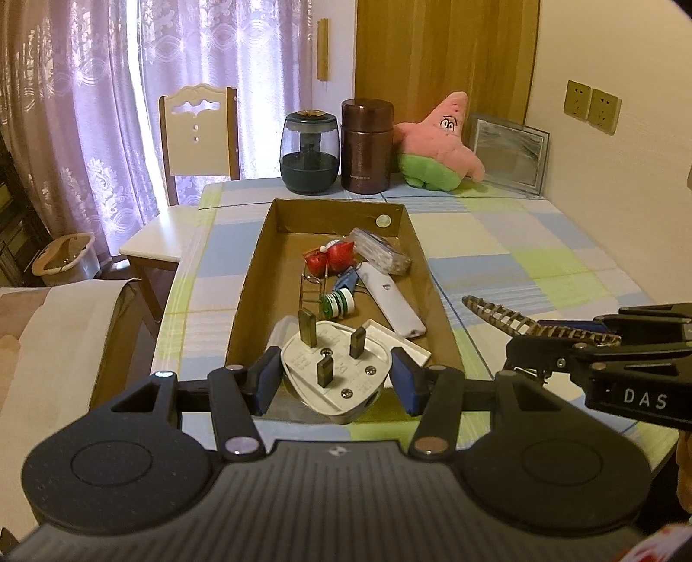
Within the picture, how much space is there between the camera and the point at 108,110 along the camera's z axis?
1109 millimetres

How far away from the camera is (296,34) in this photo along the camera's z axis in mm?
1153

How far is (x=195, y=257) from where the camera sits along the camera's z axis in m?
0.483

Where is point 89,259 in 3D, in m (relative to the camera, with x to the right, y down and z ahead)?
(-1.360, -0.085, 1.389)

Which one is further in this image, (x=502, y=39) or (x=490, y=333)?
(x=502, y=39)

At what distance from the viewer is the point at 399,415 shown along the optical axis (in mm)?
280

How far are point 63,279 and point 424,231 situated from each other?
173.2cm

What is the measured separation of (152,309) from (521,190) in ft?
4.794

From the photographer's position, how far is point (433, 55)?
592 mm

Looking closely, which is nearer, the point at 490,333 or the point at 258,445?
the point at 258,445

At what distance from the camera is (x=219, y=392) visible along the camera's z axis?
8.4 cm

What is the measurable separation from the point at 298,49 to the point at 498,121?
1020 millimetres

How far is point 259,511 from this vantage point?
42 mm

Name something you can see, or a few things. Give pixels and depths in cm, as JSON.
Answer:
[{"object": "white three-pin plastic plug", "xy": [335, 372], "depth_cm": 13.5}, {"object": "brown cardboard box", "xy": [255, 276], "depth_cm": 37.9}]

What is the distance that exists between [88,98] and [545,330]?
71.45 inches

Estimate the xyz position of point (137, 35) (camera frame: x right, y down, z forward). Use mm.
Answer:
(-896, -1075, 929)

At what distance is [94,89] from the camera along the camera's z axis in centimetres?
101.6

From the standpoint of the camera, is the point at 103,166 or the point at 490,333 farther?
the point at 103,166
